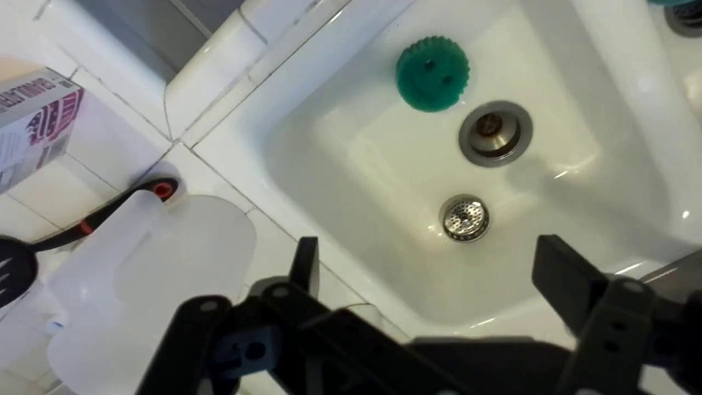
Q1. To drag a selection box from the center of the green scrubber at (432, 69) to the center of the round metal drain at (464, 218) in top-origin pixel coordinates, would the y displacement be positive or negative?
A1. Positive.

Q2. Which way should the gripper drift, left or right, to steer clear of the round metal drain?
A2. Left.

